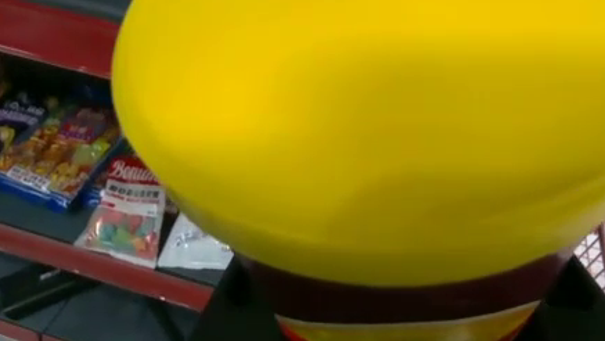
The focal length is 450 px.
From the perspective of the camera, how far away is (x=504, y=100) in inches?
1.96

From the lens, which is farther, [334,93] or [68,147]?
[68,147]

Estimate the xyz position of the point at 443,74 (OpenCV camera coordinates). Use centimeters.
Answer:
(1.6, -1.1, 5.2)

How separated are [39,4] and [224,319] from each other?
1.151 feet

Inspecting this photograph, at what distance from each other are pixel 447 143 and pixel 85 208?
77.3 centimetres

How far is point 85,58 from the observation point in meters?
0.352

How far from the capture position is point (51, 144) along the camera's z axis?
79.6 centimetres

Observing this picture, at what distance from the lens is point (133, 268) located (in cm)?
68.2

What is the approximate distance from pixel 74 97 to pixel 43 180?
189mm

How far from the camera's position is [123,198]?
2.348 ft

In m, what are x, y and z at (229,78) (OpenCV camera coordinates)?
(-0.009, -0.011, 0.056)

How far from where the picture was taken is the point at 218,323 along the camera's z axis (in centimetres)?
8.3

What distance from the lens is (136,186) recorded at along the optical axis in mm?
721

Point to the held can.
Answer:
(409, 89)

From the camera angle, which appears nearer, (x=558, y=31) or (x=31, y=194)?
(x=558, y=31)

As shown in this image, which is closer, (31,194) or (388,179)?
(388,179)

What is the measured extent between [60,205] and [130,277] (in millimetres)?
156

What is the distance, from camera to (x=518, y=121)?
0.160ft
